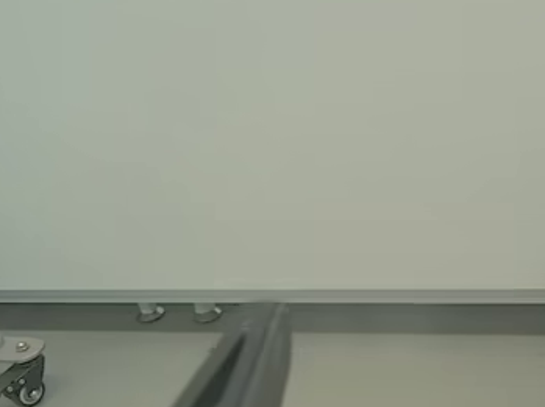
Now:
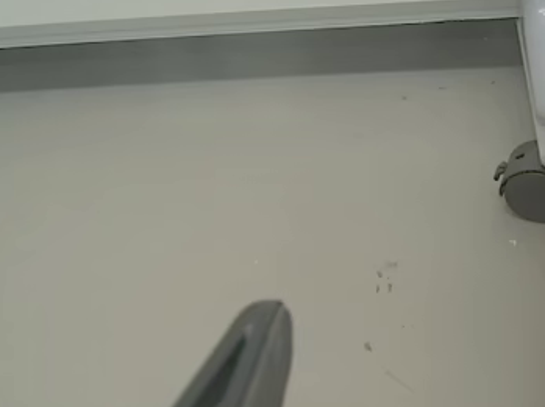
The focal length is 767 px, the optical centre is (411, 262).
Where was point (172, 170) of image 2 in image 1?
[371, 396]
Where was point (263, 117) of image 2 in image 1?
[436, 363]
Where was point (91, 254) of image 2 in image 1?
out of view
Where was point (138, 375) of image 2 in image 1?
out of view
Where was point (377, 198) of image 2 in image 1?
out of view
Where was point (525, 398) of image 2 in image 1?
out of view
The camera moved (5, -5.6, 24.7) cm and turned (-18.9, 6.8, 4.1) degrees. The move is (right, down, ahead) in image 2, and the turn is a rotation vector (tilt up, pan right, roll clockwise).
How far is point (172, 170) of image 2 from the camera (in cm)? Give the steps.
In image 1: (371, 396)
Lens distortion: small
Without the rotation = (371, 396) rotated by (18.9, -6.8, -4.1) degrees = (279, 147)
Shift in x = 279 - 172 = 107 px
Pixels from centre = 279 - 411 = -132 px
Depth = (focal length * move right - pixels from centre * move ahead) / shift = (767 * 5 - (-132) * 24.7) / 107 = (3835 - (-3260.4)) / 107 = 7095.4 / 107 = 66.3 cm
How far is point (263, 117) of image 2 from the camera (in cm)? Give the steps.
In image 1: (436, 363)
Lens distortion: small
Without the rotation = (436, 363) rotated by (18.9, -6.8, -4.1) degrees = (342, 108)
Shift in x = 342 - 263 = 79 px
Pixels from centre = 342 - 411 = -69 px
Depth = (focal length * move right - pixels from centre * move ahead) / shift = (767 * 5 - (-69) * 24.7) / 79 = (3835 - (-1704.3)) / 79 = 5539.3 / 79 = 70.1 cm
